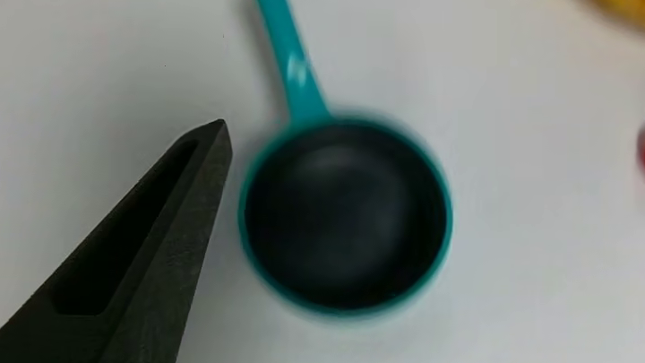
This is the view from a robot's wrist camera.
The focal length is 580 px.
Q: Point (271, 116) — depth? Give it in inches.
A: About 14.7 inches
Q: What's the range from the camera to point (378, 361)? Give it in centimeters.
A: About 35.1 centimeters
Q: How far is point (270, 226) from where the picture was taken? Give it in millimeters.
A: About 358 millimeters
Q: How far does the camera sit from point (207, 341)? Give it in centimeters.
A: About 35.0 centimeters
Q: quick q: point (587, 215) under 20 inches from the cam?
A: Yes
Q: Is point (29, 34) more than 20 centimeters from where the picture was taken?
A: Yes
